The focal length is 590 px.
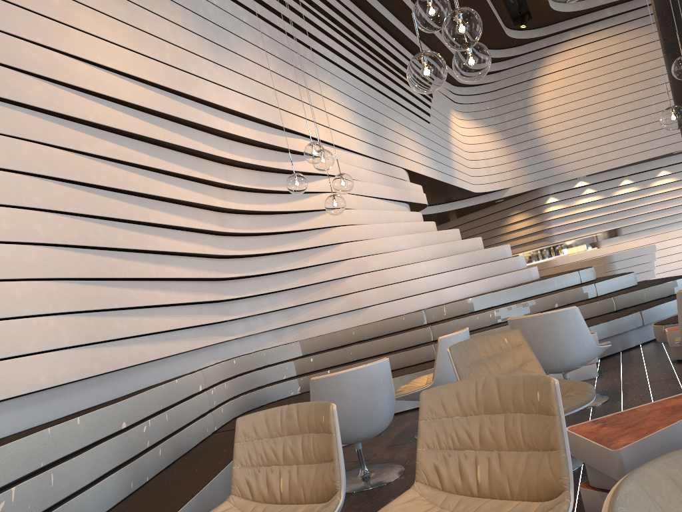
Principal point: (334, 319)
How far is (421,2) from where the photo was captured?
2575 millimetres

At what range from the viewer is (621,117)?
41.1 ft

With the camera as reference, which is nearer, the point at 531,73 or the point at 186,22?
the point at 186,22

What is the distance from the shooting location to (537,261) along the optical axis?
14.5 meters

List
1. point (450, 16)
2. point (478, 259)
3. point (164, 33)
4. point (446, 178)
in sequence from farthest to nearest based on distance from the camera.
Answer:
point (446, 178) > point (478, 259) > point (164, 33) > point (450, 16)

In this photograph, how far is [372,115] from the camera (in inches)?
303

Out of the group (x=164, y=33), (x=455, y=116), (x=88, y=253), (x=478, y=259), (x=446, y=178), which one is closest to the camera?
(x=88, y=253)

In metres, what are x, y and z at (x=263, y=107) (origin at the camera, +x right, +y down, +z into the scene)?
(-0.62, -1.86, 5.17)

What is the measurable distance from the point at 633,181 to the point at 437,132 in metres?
5.45

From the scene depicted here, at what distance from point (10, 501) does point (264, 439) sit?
1058mm

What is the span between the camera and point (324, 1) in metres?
7.25

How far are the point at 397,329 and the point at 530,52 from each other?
9.44 m

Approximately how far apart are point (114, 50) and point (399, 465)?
3.23 meters

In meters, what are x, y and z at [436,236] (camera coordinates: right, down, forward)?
(1.28, -1.04, 7.35)

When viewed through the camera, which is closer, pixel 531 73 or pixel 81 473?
pixel 81 473

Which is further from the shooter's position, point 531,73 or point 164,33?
point 531,73

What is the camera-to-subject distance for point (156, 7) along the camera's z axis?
4.11 meters

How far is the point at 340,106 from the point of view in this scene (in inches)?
267

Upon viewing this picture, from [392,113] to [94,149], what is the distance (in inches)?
232

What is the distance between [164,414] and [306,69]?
399 centimetres

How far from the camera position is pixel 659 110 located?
12356 mm

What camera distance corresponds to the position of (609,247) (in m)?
13.8

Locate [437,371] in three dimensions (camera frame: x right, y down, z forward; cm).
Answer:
(76, 38, 434)
